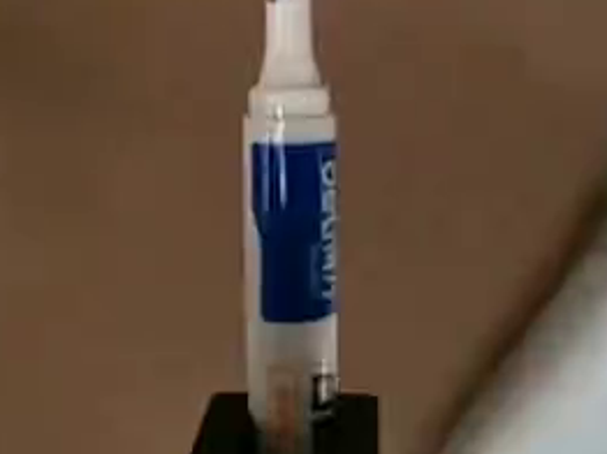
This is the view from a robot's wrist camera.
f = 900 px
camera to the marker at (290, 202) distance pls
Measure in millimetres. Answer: 135 mm.
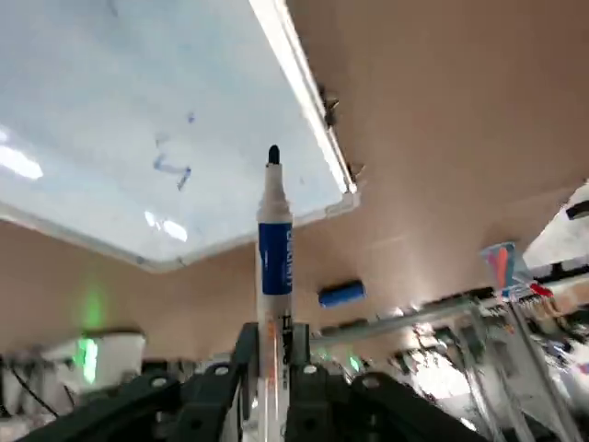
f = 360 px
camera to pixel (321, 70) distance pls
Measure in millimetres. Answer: 257 mm.
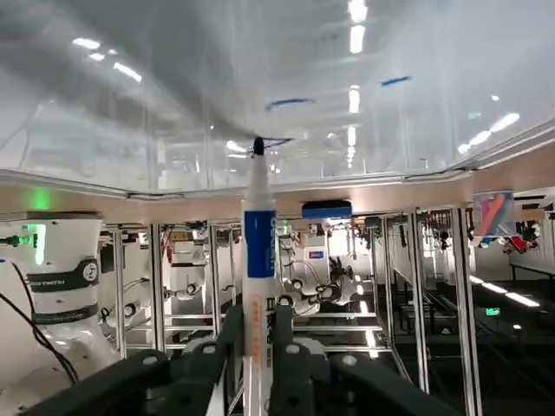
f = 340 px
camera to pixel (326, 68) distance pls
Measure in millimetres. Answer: 81 mm.
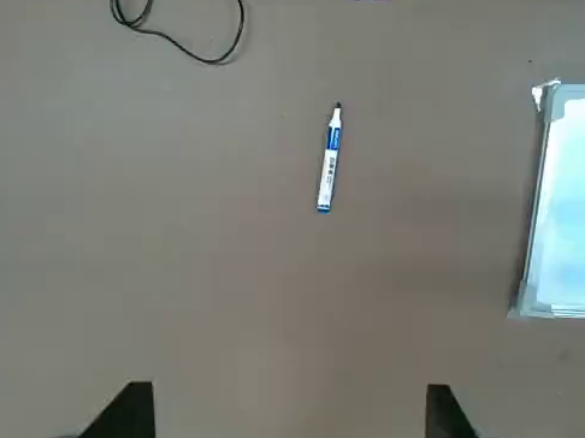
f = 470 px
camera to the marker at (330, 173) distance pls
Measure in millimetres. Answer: 591 mm.
